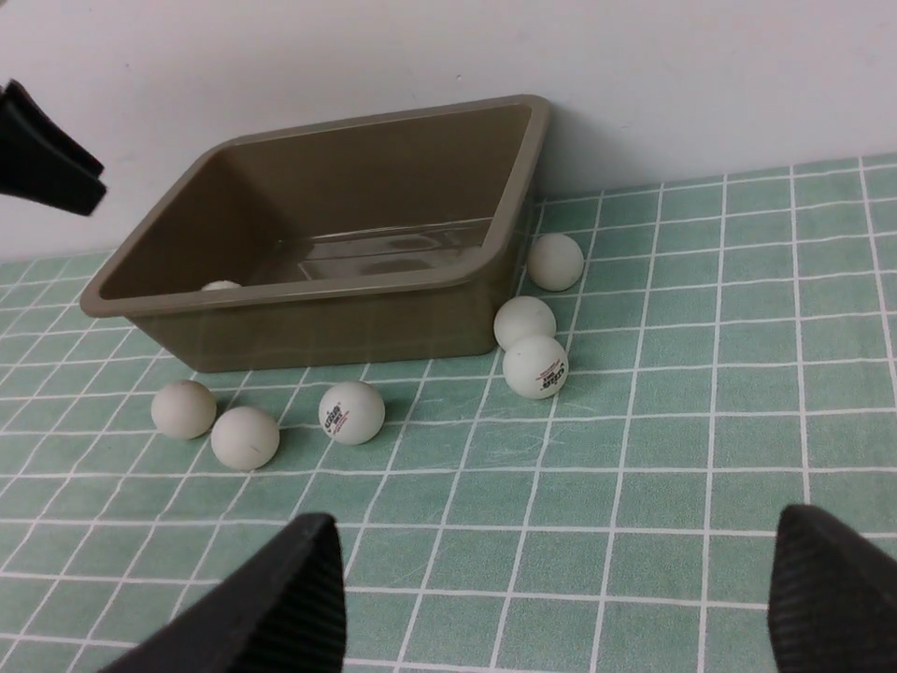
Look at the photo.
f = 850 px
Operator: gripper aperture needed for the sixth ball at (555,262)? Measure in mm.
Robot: 40 millimeters
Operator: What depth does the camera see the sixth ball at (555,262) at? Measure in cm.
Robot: 58.6 centimeters
